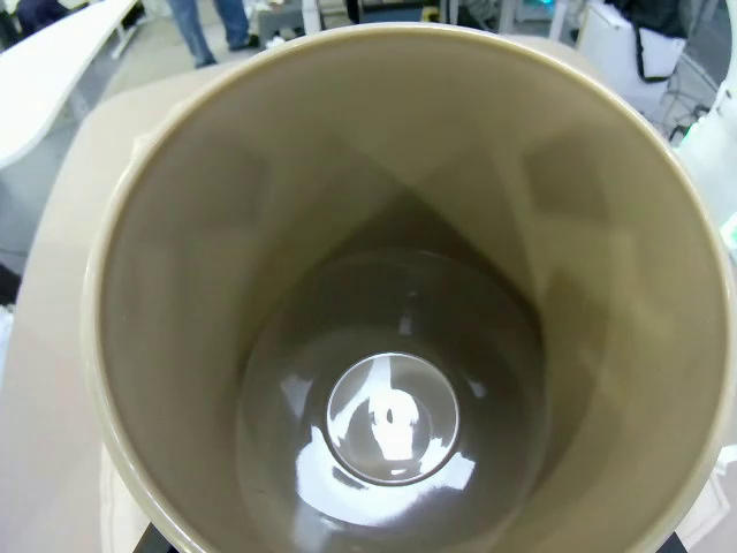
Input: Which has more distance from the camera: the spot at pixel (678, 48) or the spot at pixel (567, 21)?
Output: the spot at pixel (567, 21)
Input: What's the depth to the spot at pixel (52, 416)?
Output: I'd estimate 0.21 m.
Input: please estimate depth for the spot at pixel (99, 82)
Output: It's roughly 2.14 m from the lens.
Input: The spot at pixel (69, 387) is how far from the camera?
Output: About 0.22 m from the camera.
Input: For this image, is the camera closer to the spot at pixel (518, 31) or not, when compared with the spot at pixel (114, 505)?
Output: no
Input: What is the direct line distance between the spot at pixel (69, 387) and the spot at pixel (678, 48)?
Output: Just about 2.37 m.
